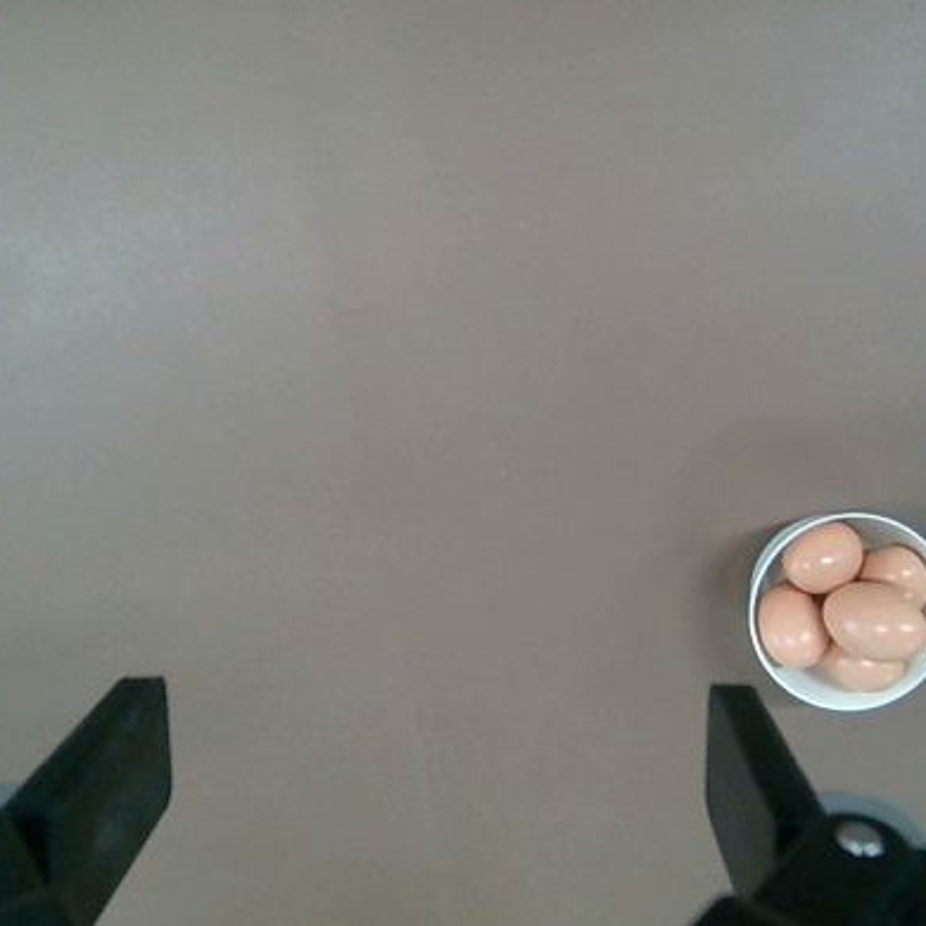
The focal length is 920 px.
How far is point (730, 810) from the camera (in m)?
0.132
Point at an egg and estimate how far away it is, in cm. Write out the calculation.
Pixel: (825, 556)
Edge pixels: (787, 576), (859, 540)
Apparent span = √((859 - 787)² + (576 - 540)²) = 80 px
Real span ≈ 4.7 cm
Depth = focal length · real span / apparent span = 920 · 4.7 / 80 = 54.0 cm
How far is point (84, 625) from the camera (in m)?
0.587
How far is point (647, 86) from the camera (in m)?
0.549
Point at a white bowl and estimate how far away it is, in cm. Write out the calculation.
Pixel: (877, 530)
Edge pixels: (851, 514), (851, 711)
Apparent span = 711 - 514 = 197 px
Real span ≈ 11.4 cm
Depth = focal length · real span / apparent span = 920 · 11.4 / 197 = 53.2 cm
